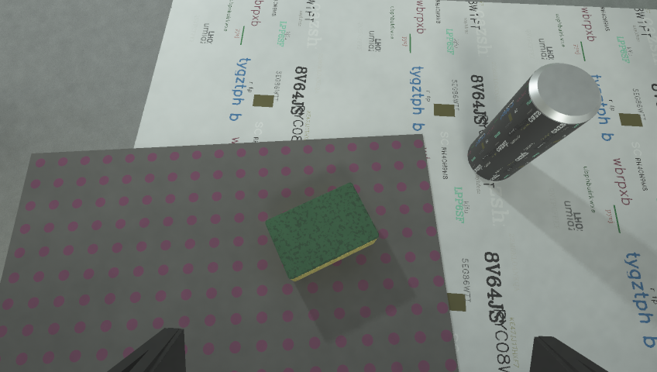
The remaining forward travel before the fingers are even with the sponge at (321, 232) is 22.4 centimeters.
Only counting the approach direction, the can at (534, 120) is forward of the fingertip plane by 18.5 centimeters.
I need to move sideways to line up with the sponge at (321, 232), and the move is 1.3 centimeters to the left.
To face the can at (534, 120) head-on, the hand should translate 15.0 centimeters to the right and 6.7 centimeters up.
